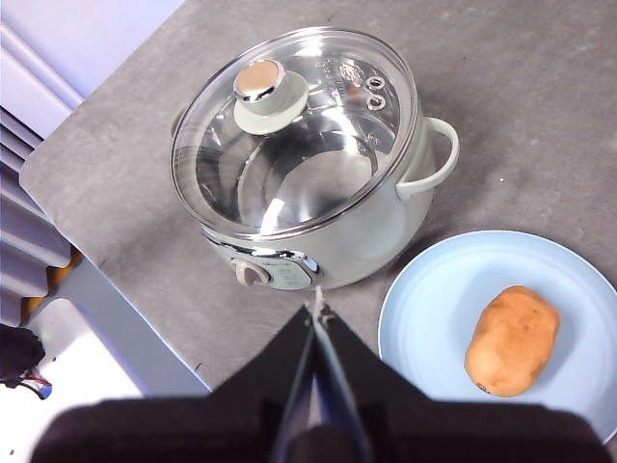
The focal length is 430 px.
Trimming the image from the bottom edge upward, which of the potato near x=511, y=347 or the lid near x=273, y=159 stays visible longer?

the lid

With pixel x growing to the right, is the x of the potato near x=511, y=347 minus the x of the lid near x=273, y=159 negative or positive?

positive

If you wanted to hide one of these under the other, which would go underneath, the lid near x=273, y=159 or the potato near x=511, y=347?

the potato

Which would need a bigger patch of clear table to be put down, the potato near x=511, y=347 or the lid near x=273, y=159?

the lid

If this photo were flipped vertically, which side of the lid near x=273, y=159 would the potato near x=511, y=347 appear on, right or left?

right

